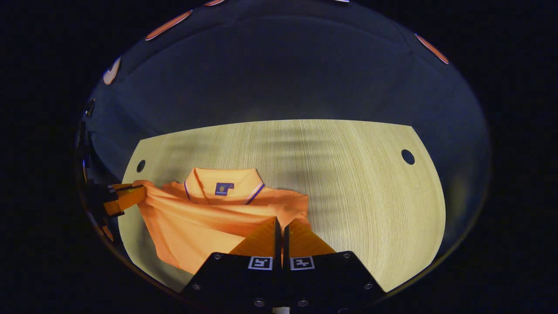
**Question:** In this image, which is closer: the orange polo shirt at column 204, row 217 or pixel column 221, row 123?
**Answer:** The orange polo shirt at column 204, row 217 is nearer.

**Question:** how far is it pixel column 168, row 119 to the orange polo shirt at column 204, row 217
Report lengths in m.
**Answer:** I'd say 0.35 meters.

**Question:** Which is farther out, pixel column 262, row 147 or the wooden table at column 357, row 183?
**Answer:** I think pixel column 262, row 147.

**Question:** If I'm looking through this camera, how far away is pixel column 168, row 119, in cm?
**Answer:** The depth is 31 centimeters.

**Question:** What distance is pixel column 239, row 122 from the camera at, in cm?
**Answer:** It's 36 centimeters away.

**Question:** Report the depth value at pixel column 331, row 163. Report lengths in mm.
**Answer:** Around 282 millimeters.

